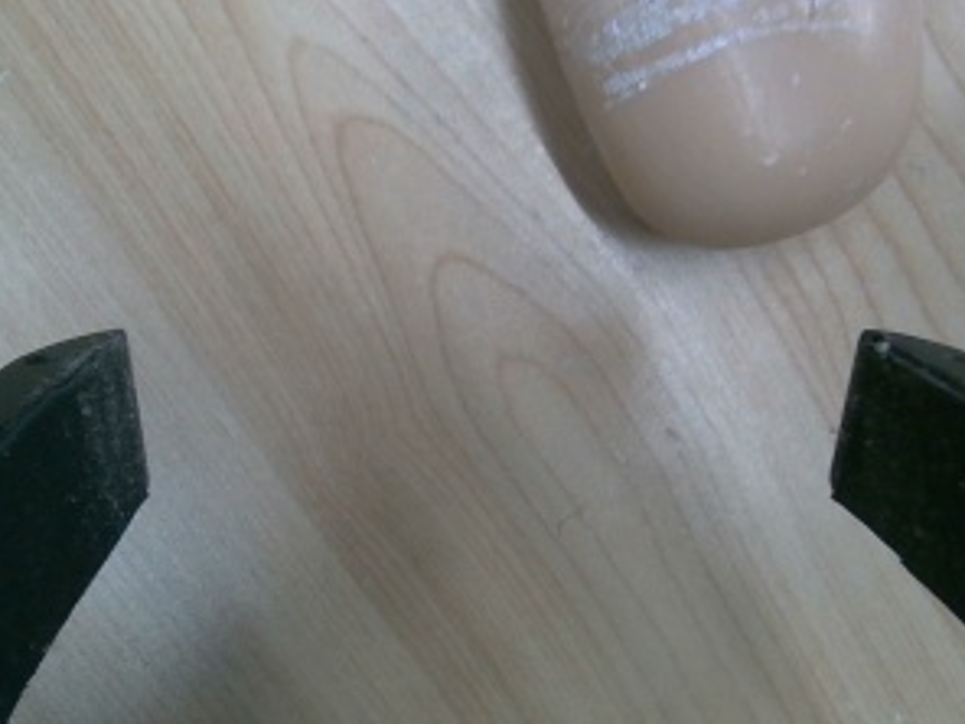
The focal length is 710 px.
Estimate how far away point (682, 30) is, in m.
0.102
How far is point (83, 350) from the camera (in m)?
0.078
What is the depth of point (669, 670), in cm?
13.7
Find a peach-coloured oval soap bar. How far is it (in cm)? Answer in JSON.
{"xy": [741, 44], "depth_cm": 10.2}
